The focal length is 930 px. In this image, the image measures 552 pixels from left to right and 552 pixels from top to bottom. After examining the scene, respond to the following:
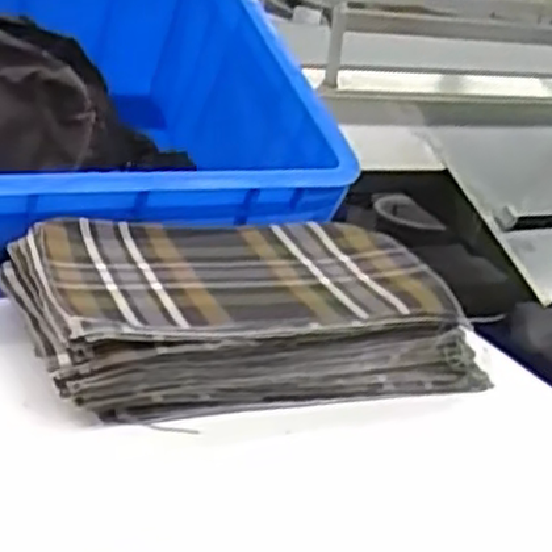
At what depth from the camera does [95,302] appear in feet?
1.718

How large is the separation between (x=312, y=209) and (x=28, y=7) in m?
0.375

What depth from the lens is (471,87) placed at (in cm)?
133.7

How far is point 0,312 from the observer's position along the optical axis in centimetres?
58.4

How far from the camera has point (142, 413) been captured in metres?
0.501

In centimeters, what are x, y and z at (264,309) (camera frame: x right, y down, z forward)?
(-0.7, 2.0, 54.3)

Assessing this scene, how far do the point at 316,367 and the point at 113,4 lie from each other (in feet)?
1.745

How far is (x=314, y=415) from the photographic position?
54.1 centimetres

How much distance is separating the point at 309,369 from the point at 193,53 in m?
0.505

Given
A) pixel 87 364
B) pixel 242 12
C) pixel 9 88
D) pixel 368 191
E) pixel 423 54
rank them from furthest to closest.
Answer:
pixel 423 54 > pixel 368 191 > pixel 242 12 > pixel 9 88 > pixel 87 364

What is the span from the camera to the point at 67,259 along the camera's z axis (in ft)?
1.860

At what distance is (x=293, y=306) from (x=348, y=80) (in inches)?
28.86

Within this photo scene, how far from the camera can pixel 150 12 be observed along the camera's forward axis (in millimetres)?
940

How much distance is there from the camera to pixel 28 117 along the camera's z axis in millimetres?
674

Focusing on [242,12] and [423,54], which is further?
[423,54]

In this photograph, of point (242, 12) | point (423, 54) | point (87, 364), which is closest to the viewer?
point (87, 364)

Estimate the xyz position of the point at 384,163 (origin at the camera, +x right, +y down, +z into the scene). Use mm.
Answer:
(128, -132, 1105)

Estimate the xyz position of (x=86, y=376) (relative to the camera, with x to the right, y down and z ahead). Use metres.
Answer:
(-0.101, 0.053, 0.485)

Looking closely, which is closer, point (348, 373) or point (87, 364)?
point (87, 364)

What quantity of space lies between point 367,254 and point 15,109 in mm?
275

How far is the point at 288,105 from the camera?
0.800 m

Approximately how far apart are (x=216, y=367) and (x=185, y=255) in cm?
11.8
